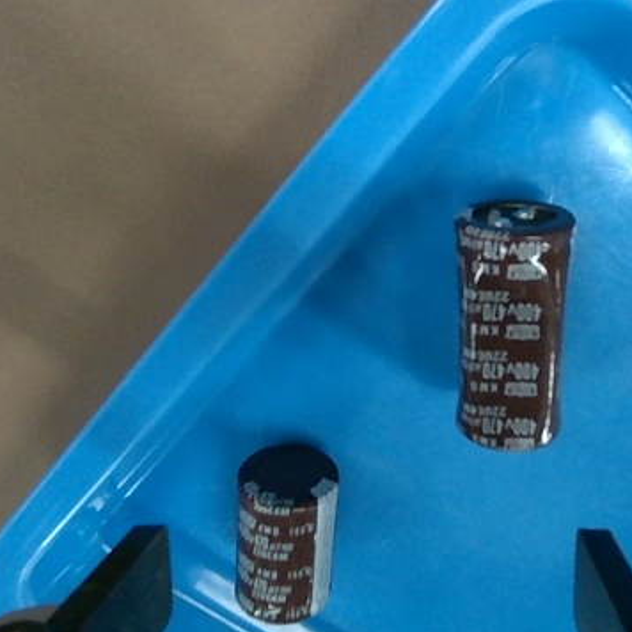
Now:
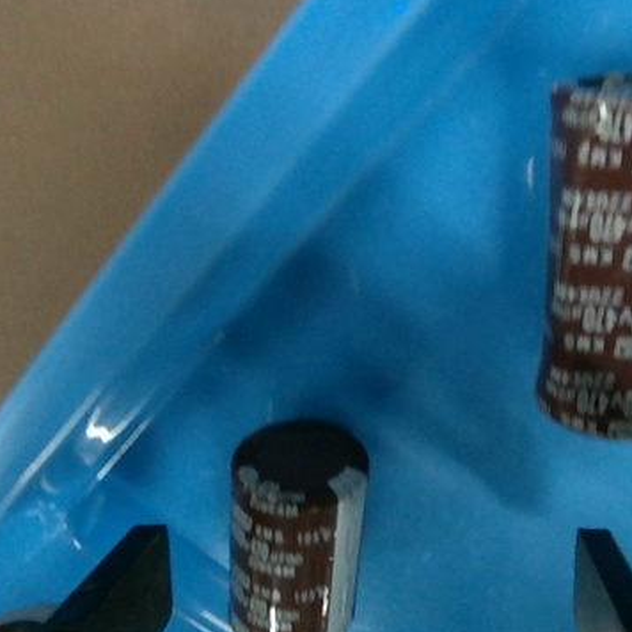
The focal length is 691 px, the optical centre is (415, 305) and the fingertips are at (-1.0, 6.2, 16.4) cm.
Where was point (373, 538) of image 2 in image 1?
[344, 531]
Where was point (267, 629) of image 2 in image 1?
[267, 601]
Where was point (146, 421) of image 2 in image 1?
[165, 451]
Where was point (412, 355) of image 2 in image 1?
[368, 394]
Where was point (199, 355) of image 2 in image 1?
[208, 400]
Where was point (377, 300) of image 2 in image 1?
[341, 355]
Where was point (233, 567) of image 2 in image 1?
[239, 556]
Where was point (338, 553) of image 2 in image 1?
[318, 542]
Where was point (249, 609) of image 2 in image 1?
[253, 587]
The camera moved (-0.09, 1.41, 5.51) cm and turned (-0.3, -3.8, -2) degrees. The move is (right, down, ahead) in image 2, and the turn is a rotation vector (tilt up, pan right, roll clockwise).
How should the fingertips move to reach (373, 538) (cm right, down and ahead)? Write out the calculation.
In image 1: (344, 531)
Lens distortion: small
With the camera's turn undone = (344, 531) rotated by (0.3, 3.8, 2) degrees = (382, 524)
Shift in y = 524 - 538 = -14 px
Pixels from centre = 524 - 305 = 219 px
Depth = (focal length * move down - pixels from centre * move ahead) / shift = (691 * 1.41 - 219 * 5.51) / (-14) = (974.31 - 1206.69) / (-14) = -232.38 / (-14) = 16.6 cm
Right of the camera = (x - centre x) * depth / focal length = (373 - 415) * 16.6 / 691 = -1.0 cm
Down from the camera = (y - centre y) * depth / focal length = (538 - 305) * 16.6 / 691 = 5.6 cm
Offset = (right, down, depth) - fingertips = (-1.0, 5.6, 16.6) - (-1.0, 6.2, 16.4) = (0.0, -0.6, 0.2) cm
Would the fingertips close on that exact spot? maybe
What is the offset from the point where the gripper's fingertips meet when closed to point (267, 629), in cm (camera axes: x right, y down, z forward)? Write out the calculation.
In image 1: (267, 601)
Lens distortion: small
With the camera's turn undone = (267, 601) rotated by (0.3, 3.8, 2) degrees = (305, 589)
Shift in y = 589 - 629 = -40 px
Pixels from centre = 589 - 305 = 284 px
Depth = (focal length * move down - pixels from centre * move ahead) / shift = (691 * 1.41 - 284 * 5.51) / (-40) = (974.31 - 1564.84) / (-40) = -590.53 / (-40) = 14.8 cm
Right of the camera = (x - centre x) * depth / focal length = (267 - 415) * 14.8 / 691 = -3.2 cm
Down from the camera = (y - centre y) * depth / focal length = (629 - 305) * 14.8 / 691 = 6.9 cm
Offset = (right, down, depth) - fingertips = (-3.2, 6.9, 14.8) - (-1.0, 6.2, 16.4) = (-2.2, 0.7, -1.6) cm
Would the fingertips close on that exact spot? maybe
